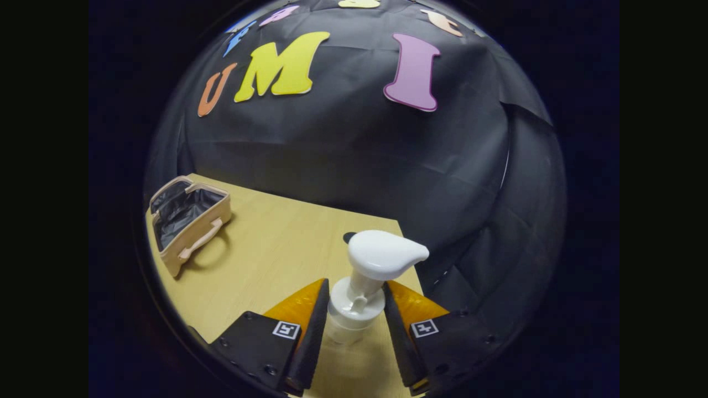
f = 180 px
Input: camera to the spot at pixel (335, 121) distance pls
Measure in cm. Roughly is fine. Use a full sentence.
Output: In this image, the depth of the spot at pixel (335, 121) is roughly 49 centimetres.
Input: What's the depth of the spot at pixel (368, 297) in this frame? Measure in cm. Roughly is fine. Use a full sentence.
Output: The camera is separated from the spot at pixel (368, 297) by 12 centimetres.
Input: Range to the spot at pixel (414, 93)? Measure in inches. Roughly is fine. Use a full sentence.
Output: The spot at pixel (414, 93) is at a depth of 17 inches.
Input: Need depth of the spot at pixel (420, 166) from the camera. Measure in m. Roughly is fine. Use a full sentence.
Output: Measured from the camera, the spot at pixel (420, 166) is 0.55 metres away.
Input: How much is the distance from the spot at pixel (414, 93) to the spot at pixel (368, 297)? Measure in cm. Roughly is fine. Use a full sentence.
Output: The spot at pixel (414, 93) and the spot at pixel (368, 297) are 62 centimetres apart.
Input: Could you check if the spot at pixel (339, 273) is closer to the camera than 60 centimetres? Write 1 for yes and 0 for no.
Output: 1
